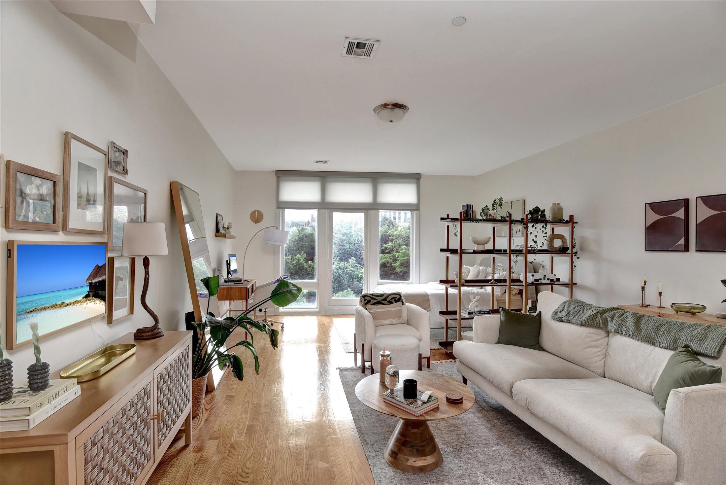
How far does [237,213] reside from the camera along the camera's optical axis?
24.5 ft

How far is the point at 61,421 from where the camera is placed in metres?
1.34

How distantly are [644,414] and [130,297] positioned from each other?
3148 mm

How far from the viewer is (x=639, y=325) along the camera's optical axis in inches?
109

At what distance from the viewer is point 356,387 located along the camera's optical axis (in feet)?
9.12

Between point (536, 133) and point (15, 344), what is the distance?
5.26 meters

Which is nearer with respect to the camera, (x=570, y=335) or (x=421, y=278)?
(x=570, y=335)

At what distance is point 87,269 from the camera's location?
2.08 m

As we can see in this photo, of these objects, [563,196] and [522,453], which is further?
[563,196]

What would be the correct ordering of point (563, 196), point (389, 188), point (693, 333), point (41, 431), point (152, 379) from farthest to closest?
point (389, 188) → point (563, 196) → point (693, 333) → point (152, 379) → point (41, 431)

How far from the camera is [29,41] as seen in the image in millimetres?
1646

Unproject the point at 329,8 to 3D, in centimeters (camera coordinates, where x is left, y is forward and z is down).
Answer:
(20, 235, -138)

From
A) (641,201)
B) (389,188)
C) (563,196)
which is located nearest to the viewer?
(641,201)

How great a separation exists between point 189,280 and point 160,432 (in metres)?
1.70

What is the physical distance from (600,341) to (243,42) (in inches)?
134

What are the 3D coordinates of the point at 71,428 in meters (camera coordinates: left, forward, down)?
(0.95, 1.29, 0.60)

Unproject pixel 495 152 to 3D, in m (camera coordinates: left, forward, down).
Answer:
(-2.02, 6.05, -1.37)

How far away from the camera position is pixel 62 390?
1.48m

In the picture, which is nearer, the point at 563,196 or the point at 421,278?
the point at 563,196

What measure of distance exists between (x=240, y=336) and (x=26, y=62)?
4.79 meters

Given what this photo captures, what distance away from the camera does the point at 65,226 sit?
74.2 inches

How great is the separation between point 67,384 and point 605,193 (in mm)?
5403

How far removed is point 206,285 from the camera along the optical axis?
132 inches
